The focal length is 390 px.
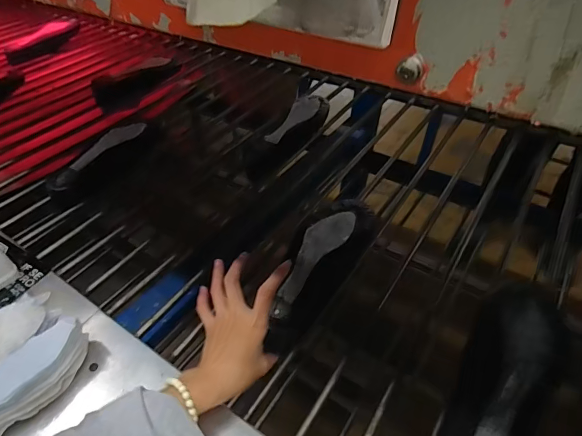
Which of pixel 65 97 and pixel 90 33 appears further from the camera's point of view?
pixel 90 33

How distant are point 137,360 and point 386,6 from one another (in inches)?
17.95

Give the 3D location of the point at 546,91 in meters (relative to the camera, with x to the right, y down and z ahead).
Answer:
(0.087, -0.043, 0.143)

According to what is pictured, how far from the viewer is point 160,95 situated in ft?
3.952

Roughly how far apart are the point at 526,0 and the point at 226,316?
15.29 inches

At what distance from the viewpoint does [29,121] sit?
3.531ft

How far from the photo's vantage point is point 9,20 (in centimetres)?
143.0

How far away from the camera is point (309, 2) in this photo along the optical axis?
0.159 m

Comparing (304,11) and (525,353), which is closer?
(304,11)

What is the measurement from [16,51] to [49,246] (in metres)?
1.055

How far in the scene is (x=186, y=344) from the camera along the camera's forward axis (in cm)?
52.3

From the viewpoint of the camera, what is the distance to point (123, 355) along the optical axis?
46.0cm

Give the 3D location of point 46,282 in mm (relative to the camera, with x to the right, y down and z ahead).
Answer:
(-363, 96, 540)

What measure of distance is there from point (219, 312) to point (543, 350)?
0.376m

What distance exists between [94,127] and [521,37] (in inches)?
43.04

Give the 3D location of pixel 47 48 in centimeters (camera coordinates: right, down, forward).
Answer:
(-90.2, -62.1, 138.8)

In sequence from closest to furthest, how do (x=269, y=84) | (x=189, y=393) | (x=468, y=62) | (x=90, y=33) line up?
1. (x=468, y=62)
2. (x=189, y=393)
3. (x=269, y=84)
4. (x=90, y=33)

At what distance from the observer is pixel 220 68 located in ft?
4.313

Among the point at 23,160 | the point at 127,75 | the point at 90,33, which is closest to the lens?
the point at 23,160

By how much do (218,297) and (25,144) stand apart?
2.714 ft

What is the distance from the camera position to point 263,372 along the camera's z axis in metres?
0.432

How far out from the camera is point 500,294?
0.514 m

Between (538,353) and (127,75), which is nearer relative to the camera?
(538,353)
